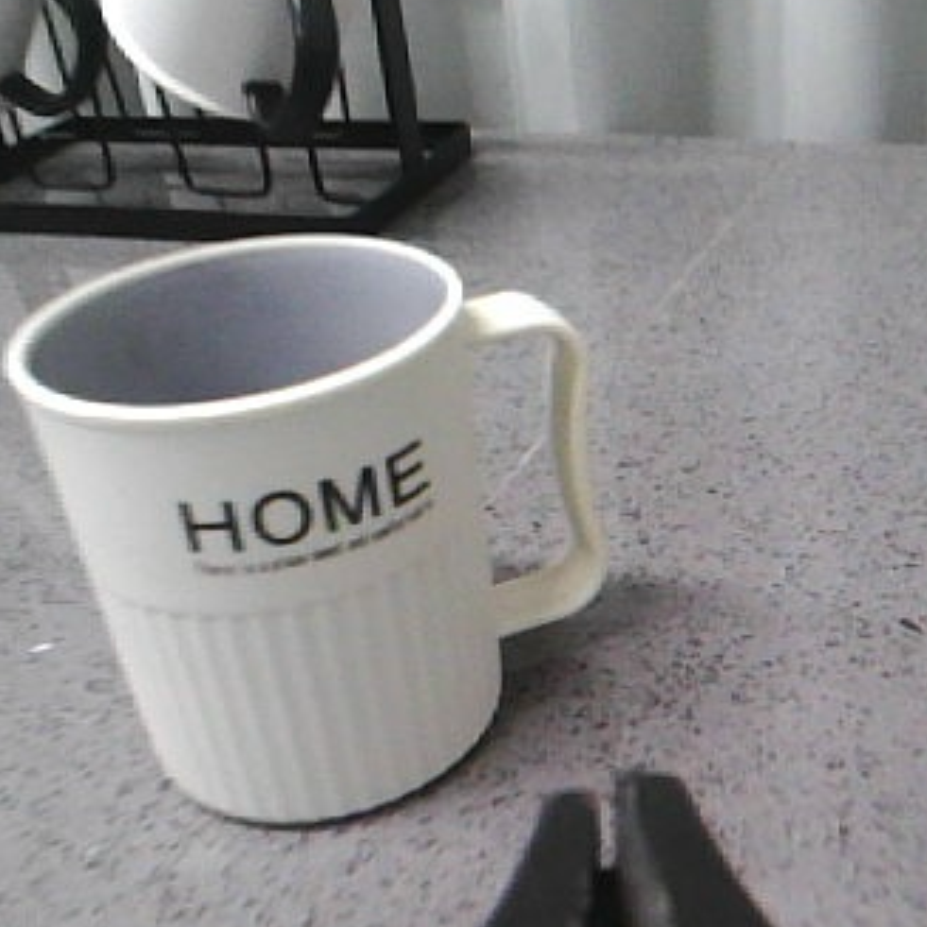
width check, the cup located at (248, 409) vs 6.8 cm: is it wider
Options: Yes | No
Yes
Looking at this photo, what's the depth of the cup located at (248, 409)?
Options: 138.6 cm | 75.2 cm | 40.8 cm | 22.2 cm
22.2 cm
